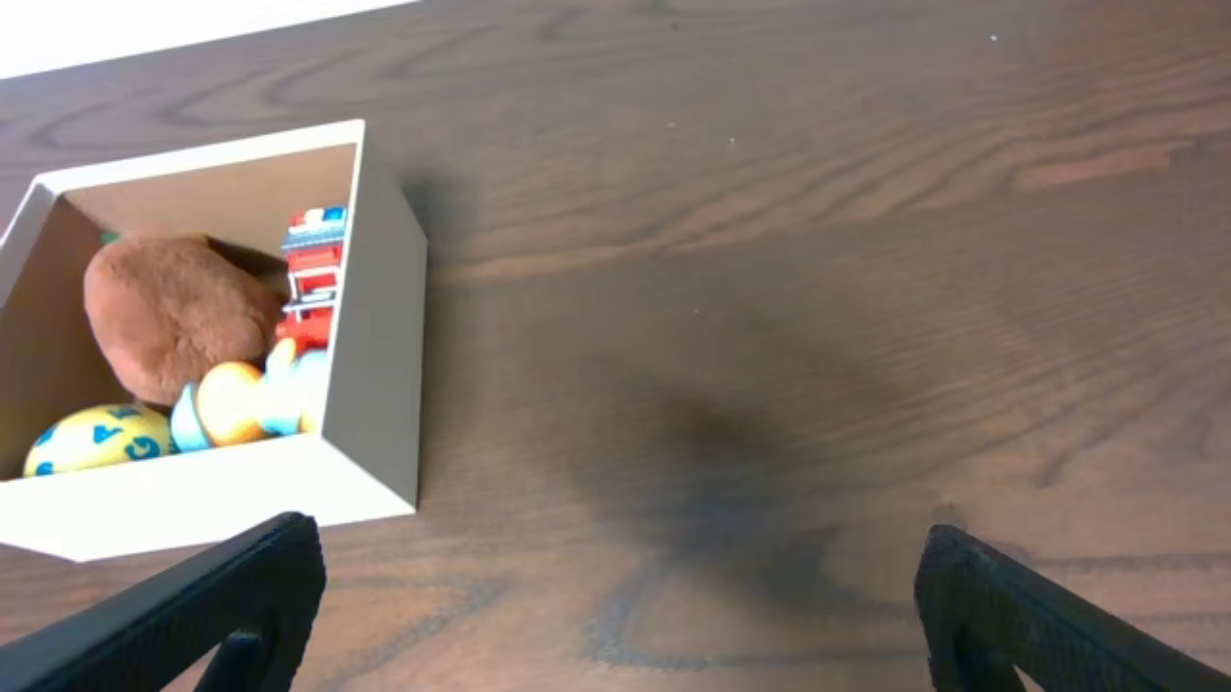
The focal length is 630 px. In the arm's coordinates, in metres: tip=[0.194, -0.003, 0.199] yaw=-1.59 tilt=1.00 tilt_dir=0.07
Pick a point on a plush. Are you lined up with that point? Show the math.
Plush: at (181, 310)
Going straight down, the gripper lands at: (673, 679)
Error right in the picture ≈ -0.235 m
Error up in the picture ≈ 0.157 m
Picture right, in the arm's axes = (cos(yaw), sin(yaw)) = (cos(-1.59), sin(-1.59)) = (-0.019, -1.000)
Picture up, in the arm's axes = (-sin(yaw), cos(yaw)) = (1.000, -0.019)
Move = error right × picture right + error up × picture up = -0.235 × (-0.019, -1.000) + 0.157 × (1.000, -0.019) = (0.161, 0.232) m
Goal = tip + move = (0.194, -0.003) + (0.161, 0.232) = (0.355, 0.229) m
Distance to move = √(0.161² + 0.232²) = 0.282 m
Lined up (within 0.02 m)? 0.282 ≥ 0.02, so no
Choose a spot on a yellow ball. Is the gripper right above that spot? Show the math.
Yellow ball: at (227, 393)
Going straight down, the gripper lands at: (673, 679)
Error right in the picture ≈ -0.212 m
Error up in the picture ≈ 0.121 m
Picture right, in the arm's axes = (cos(yaw), sin(yaw)) = (cos(-1.59), sin(-1.59)) = (-0.019, -1.000)
Picture up, in the arm's axes = (-sin(yaw), cos(yaw)) = (1.000, -0.019)
Move = error right × picture right + error up × picture up = -0.212 × (-0.019, -1.000) + 0.121 × (1.000, -0.019) = (0.125, 0.210) m
Goal = tip + move = (0.194, -0.003) + (0.125, 0.210) = (0.319, 0.207) m
Distance to move = √(0.125² + 0.210²) = 0.244 m
Lined up (within 0.02 m)? 0.244 ≥ 0.02, so no
